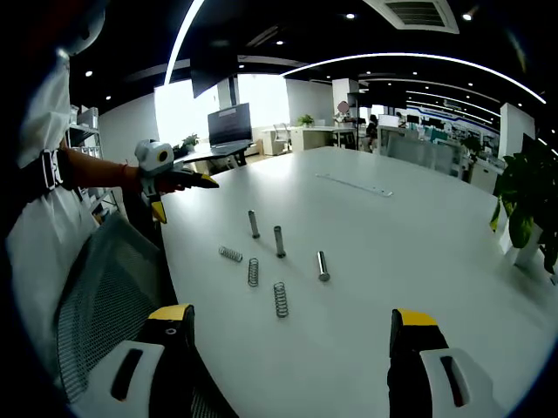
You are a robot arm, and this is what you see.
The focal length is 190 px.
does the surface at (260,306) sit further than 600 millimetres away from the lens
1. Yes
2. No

2.

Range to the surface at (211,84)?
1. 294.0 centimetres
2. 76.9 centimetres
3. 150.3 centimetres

2.

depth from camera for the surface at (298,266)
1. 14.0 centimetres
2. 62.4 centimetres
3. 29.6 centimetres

3.

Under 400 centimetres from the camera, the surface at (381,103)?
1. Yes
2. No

1.

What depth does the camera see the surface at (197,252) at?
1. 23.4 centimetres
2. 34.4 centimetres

2.

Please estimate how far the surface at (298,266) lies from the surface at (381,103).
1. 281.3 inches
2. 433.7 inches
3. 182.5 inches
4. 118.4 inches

4.

